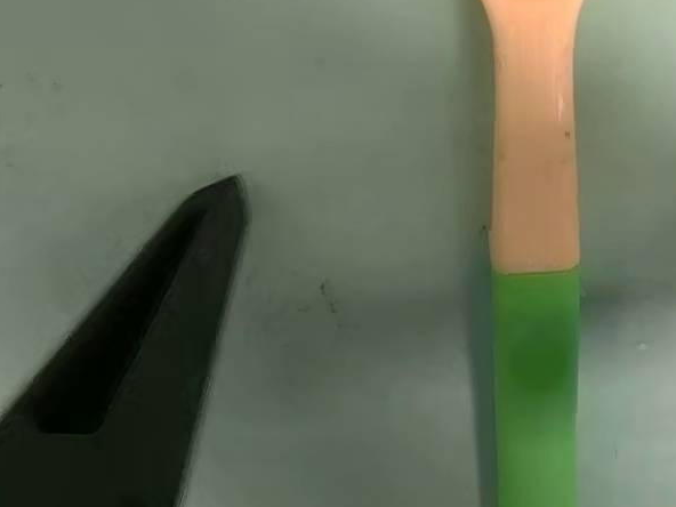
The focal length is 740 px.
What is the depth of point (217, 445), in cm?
13.7
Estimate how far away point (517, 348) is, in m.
0.12
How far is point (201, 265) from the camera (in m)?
0.10
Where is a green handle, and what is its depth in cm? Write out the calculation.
Location: (533, 298)
Endpoints: (495, 438), (574, 437)
Apparent span = sqrt((574 - 495)^2 + (438 - 437)^2) = 79 px
Actual span: about 1.3 cm
Distance = focal length * actual span / apparent span = 740 * 1.3 / 79 = 12.2 cm
